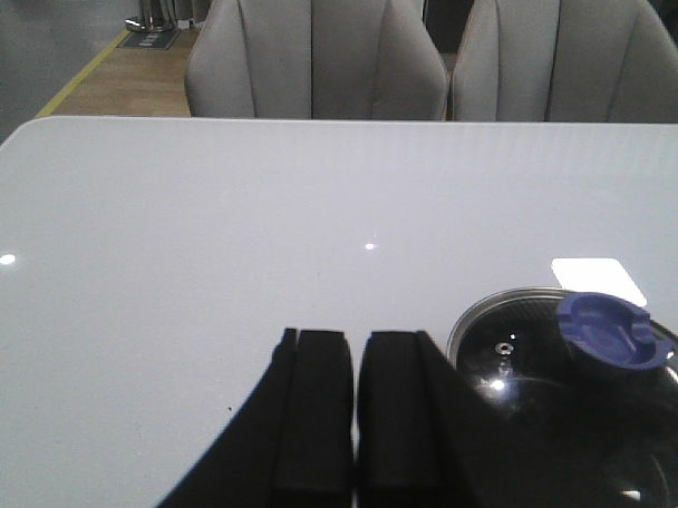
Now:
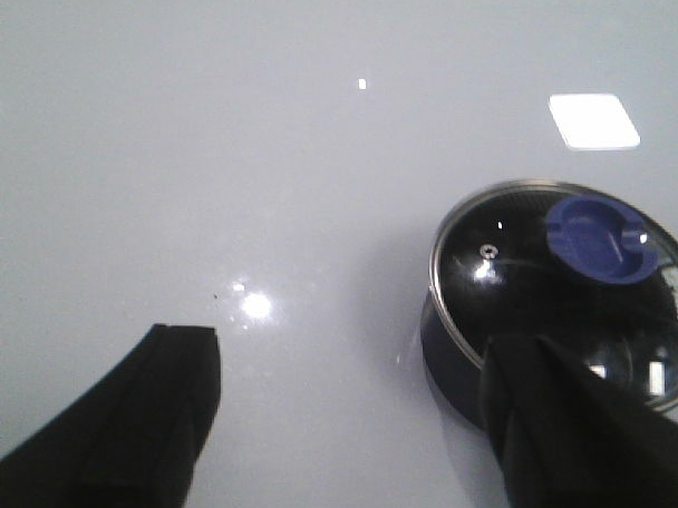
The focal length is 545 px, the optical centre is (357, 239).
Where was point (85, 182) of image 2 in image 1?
[112, 302]
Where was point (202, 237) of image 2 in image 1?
[219, 353]
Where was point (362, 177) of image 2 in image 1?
[377, 300]
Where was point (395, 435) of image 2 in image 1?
out of view
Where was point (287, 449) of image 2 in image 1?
out of view
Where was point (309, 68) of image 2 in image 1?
[327, 209]
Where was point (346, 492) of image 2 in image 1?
out of view
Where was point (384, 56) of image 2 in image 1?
[395, 200]
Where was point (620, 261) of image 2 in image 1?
[634, 350]
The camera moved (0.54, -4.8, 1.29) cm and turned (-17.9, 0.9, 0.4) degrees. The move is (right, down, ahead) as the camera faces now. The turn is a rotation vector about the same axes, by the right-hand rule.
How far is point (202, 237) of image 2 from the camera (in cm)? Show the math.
Same point in image 1: (219, 353)
Lens distortion: small
With the camera's turn undone = (219, 353) rotated by (17.9, -0.9, -0.4) degrees = (212, 182)
Disparity in y = 182 − 237 = -55 px
Pixels from centre = 182 − 239 = -57 px
Depth = (focal length × move down − pixels from centre × move ahead) ÷ disparity = (545 × (-4.8) − (-57) × 1.29) ÷ (-55) = (-2616 − (-73.53)) ÷ (-55) = -2542.47 ÷ (-55) = 46.2 cm
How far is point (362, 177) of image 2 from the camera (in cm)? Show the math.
Same point in image 1: (377, 300)
Lens distortion: small
With the camera's turn undone = (377, 300) rotated by (17.9, -0.9, -0.4) degrees = (368, 128)
Disparity in y = 128 − 177 = -49 px
Pixels from centre = 128 − 239 = -111 px
Depth = (focal length × move down − pixels from centre × move ahead) ÷ disparity = (545 × (-4.8) − (-111) × 1.29) ÷ (-49) = (-2616 − (-143.19)) ÷ (-49) = -2472.81 ÷ (-49) = 50.5 cm
